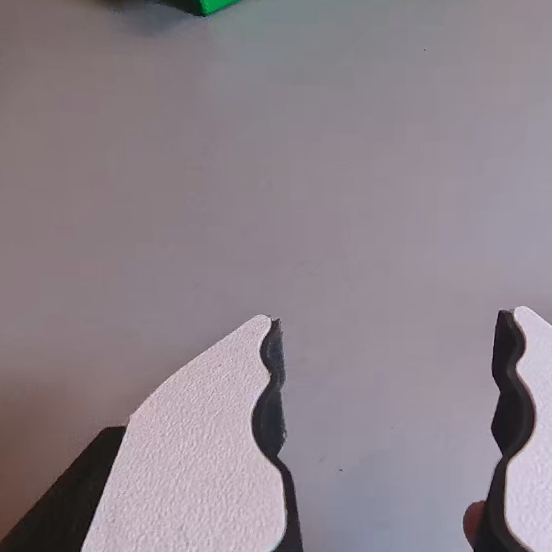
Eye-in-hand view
camera-nearest of point 531,452 and point 492,467	point 531,452
camera range to point 384,515	177 mm
spatial distance point 516,108 to point 210,451	269 mm
